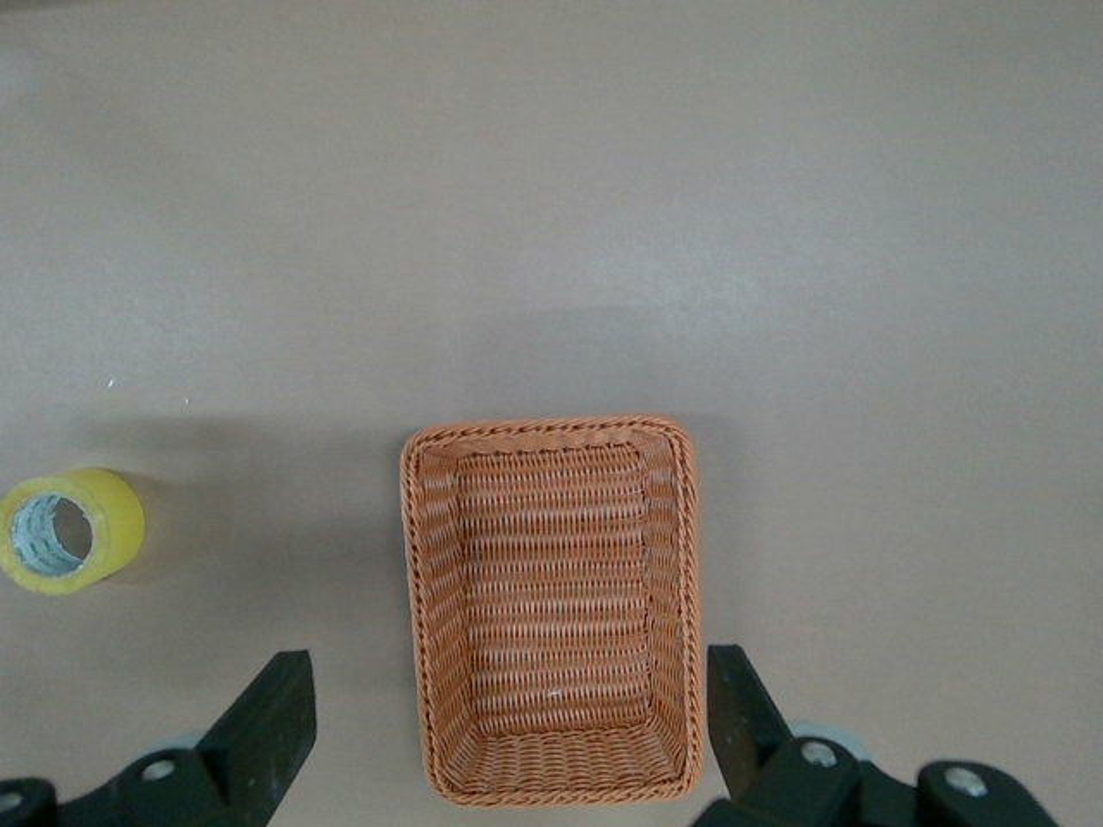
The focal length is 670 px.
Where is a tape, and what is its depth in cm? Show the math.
Pixel: (47, 564)
Opposite edges: (72, 471), (72, 591)
Size in the image = 591 − 471 = 120 px
Actual size ≈ 10.8 cm
Distance from the camera = focal length × actual size ÷ size in the image = 670 × 10.8 ÷ 120 = 60.3 cm
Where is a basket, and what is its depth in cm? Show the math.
Pixel: (554, 526)
Opposite edges: (413, 617), (697, 606)
Size in the image = √((697 − 413)² + (617 − 606)²) = 284 px
Actual size ≈ 24.1 cm
Distance from the camera = focal length × actual size ÷ size in the image = 670 × 24.1 ÷ 284 = 56.9 cm
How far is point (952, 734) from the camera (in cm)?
62.2
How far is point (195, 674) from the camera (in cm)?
65.0
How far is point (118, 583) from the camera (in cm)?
64.6
